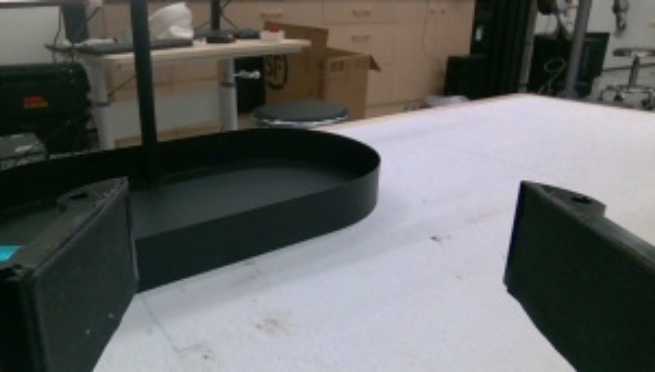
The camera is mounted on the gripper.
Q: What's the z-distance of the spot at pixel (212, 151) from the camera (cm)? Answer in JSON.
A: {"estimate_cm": 39.8}
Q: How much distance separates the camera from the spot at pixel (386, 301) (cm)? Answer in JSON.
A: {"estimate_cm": 23.7}
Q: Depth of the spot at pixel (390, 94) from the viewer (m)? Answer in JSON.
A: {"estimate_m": 3.435}
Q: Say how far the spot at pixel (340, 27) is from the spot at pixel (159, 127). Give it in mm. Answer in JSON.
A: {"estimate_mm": 1516}
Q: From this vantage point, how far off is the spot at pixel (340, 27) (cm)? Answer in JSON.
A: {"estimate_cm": 300.1}
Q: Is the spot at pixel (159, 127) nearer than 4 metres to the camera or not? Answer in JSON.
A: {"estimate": true}
